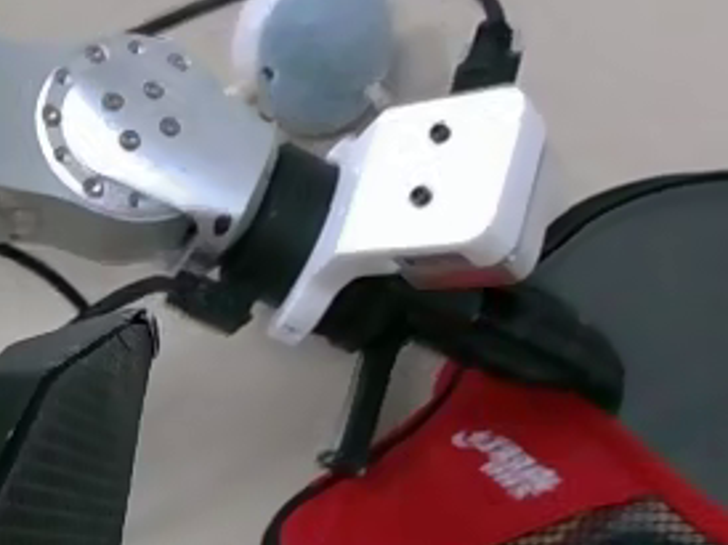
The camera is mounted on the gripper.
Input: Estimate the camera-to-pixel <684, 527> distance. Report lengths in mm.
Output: 315
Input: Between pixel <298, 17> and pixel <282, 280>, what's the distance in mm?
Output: 191
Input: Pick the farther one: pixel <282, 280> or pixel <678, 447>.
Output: pixel <678, 447>
